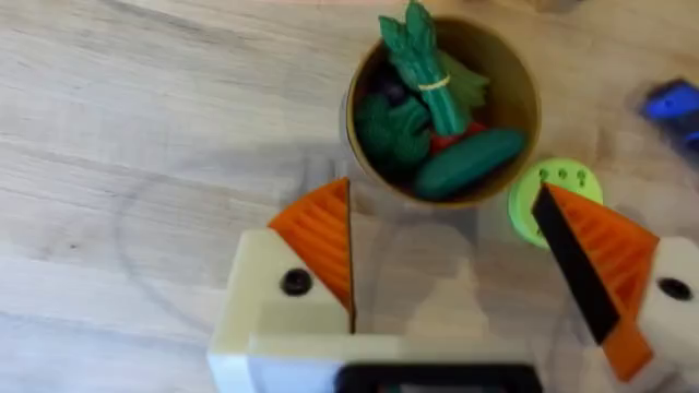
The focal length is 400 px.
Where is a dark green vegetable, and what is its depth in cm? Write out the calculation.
Pixel: (470, 158)
Opposite edges: (415, 193), (516, 129)
Size in the image = √((516 - 415)² + (193 - 129)²) = 120 px
Actual size ≈ 9.3 cm
Distance = focal length × actual size / size in the image = 400 × 9.3 / 120 = 31.0 cm
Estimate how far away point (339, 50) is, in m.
0.384
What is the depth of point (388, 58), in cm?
32.2
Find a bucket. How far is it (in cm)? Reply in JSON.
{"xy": [466, 39], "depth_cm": 32.4}
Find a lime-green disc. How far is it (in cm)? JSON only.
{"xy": [564, 173], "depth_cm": 39.9}
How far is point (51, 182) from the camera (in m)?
0.344
